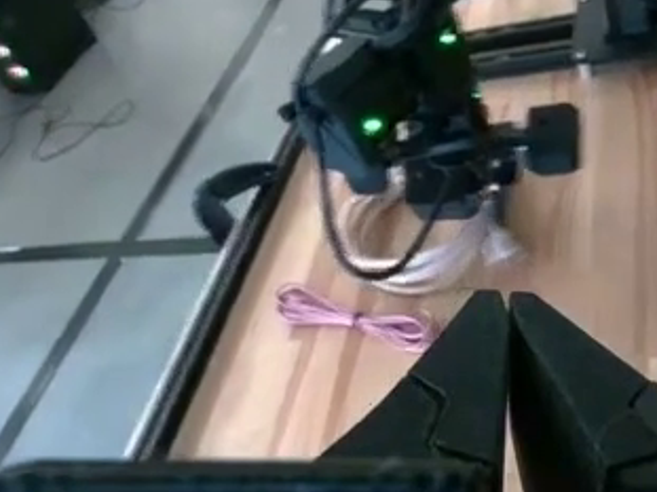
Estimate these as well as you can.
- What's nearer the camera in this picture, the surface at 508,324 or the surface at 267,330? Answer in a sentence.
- Of the surface at 508,324 and the surface at 267,330, nearest the camera position is the surface at 508,324.
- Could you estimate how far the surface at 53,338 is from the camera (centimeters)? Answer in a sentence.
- The z-distance from the camera to the surface at 53,338 is 222 cm.
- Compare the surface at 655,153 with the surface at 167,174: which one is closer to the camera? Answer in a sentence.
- Checking the surface at 655,153 against the surface at 167,174, the one with less depth is the surface at 655,153.
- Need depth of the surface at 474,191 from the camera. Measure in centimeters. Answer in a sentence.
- The distance between the lens and the surface at 474,191 is 47 cm.
